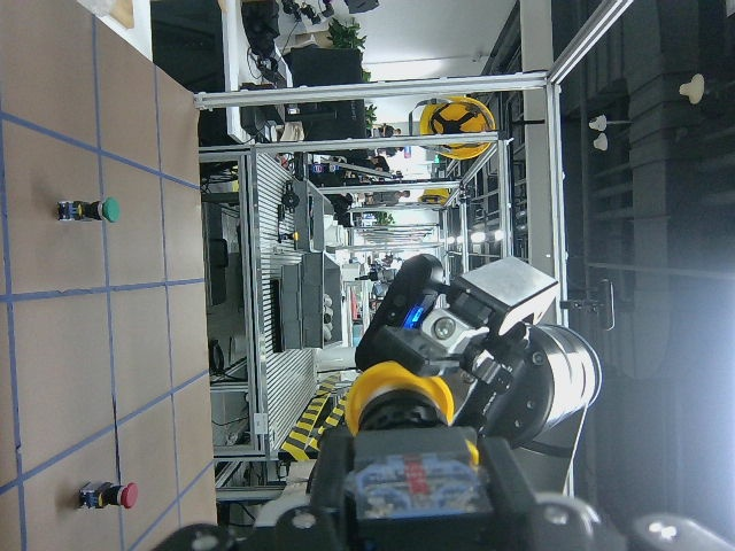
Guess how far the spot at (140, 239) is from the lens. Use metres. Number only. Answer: 1.1
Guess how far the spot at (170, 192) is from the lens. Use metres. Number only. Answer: 1.2
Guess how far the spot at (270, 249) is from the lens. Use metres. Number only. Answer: 2.2
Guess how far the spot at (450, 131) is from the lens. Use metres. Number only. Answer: 2.2
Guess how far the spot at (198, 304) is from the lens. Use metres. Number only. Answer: 1.3
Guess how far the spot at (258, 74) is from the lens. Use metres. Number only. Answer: 2.4
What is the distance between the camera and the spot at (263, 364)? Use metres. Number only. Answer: 2.0
